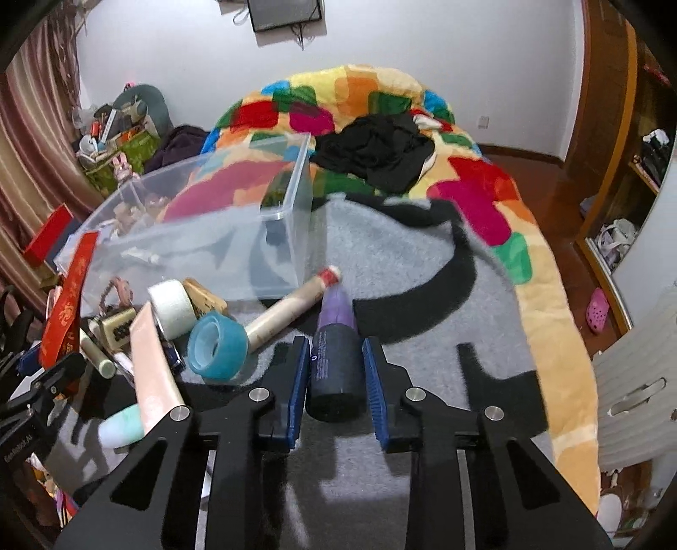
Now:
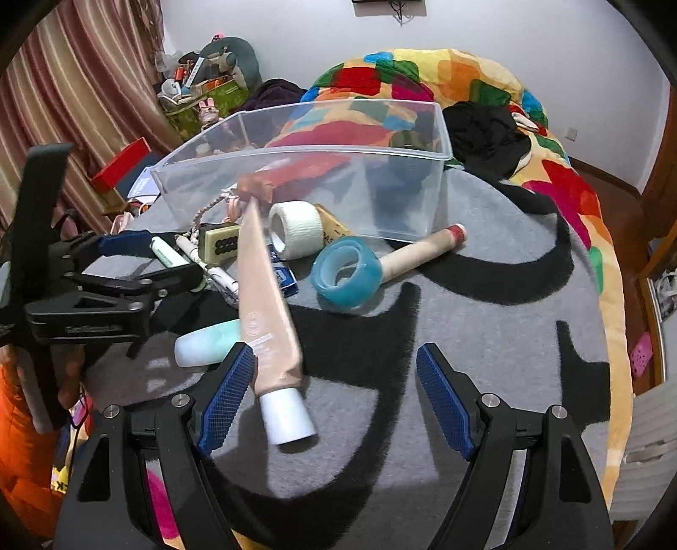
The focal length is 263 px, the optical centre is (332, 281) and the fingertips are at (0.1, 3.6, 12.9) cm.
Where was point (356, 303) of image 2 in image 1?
[231, 375]
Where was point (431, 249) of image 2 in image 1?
[300, 303]
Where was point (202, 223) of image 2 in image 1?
[108, 305]
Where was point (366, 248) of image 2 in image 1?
[226, 321]
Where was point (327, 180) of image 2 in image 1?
[206, 245]
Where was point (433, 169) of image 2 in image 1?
[287, 220]
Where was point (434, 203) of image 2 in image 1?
[303, 250]
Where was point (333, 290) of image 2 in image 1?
[205, 369]
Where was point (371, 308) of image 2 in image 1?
[246, 377]
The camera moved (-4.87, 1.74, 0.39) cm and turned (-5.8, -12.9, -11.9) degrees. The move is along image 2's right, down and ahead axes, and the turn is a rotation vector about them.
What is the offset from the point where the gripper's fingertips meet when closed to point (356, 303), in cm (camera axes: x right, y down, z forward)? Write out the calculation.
In image 1: (231, 375)
Lens distortion: too large to triangulate
Depth by eye ≈ 14.4 cm
Right of the camera = (x − centre x) × depth ÷ focal length = (356 − 332) × 14.4 ÷ 263 = 1.3 cm
Down from the camera = (y − centre y) × depth ÷ focal length = (303 − 281) × 14.4 ÷ 263 = 1.2 cm
From the fingertips = (right, down, depth) − fingertips = (1.3, 1.2, 14.4) − (0.1, 3.6, 12.9) = (1.2, -2.4, 1.5) cm
If I closed now, would that point be between the fingertips? no
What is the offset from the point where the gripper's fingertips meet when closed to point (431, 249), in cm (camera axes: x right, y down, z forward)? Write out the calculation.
In image 1: (300, 303)
Lens distortion: too large to triangulate
Depth by eye ≈ 16.3 cm
Right of the camera ≈ 6.5 cm
Down from the camera ≈ -2.1 cm
From the fingertips = (right, down, depth) − fingertips = (6.5, -2.1, 16.3) − (0.1, 3.6, 12.9) = (6.4, -5.7, 3.4) cm
If I closed now, would that point be between the fingertips? no
